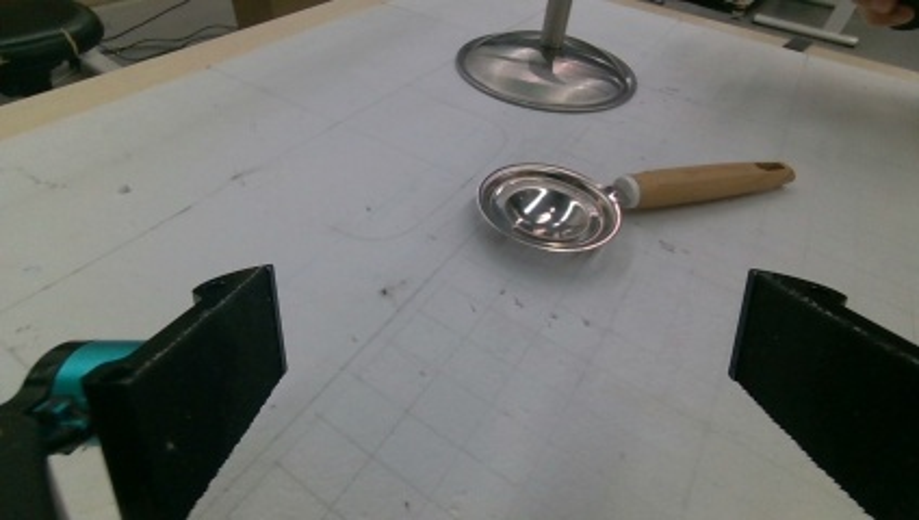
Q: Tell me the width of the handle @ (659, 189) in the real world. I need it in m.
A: It's about 0.02 m across.
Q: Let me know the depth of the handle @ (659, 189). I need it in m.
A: Around 0.25 m.
